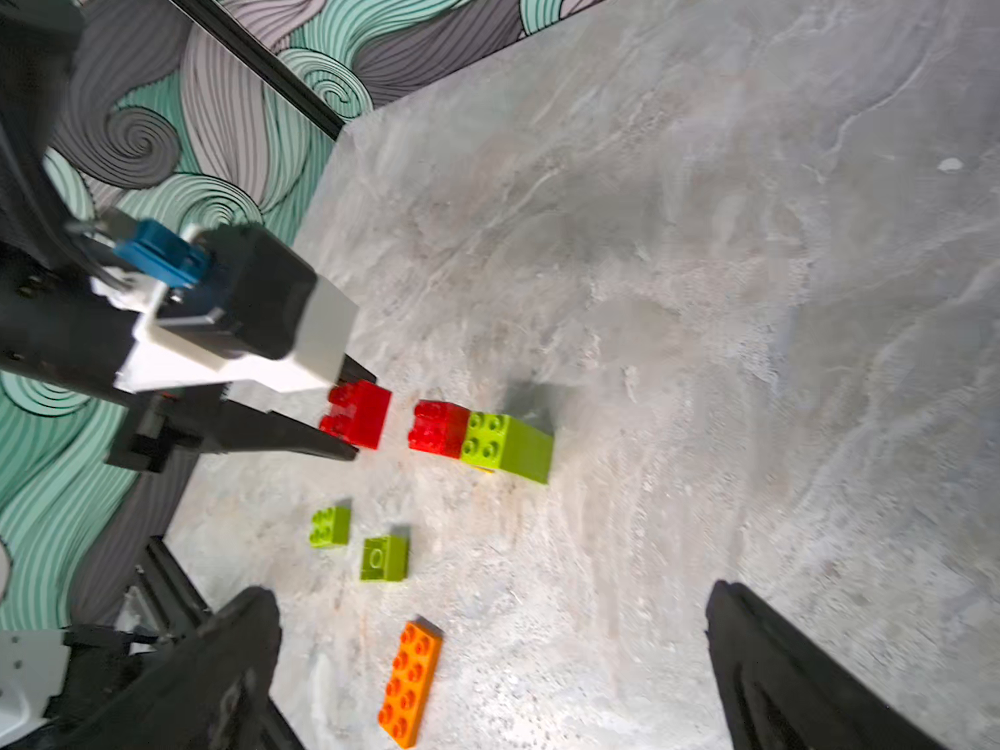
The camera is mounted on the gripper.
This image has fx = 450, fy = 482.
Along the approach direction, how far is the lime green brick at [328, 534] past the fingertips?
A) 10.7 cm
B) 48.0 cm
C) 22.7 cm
C
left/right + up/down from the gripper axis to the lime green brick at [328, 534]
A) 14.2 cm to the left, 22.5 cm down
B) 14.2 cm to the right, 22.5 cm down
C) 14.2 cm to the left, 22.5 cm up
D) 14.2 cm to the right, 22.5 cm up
A
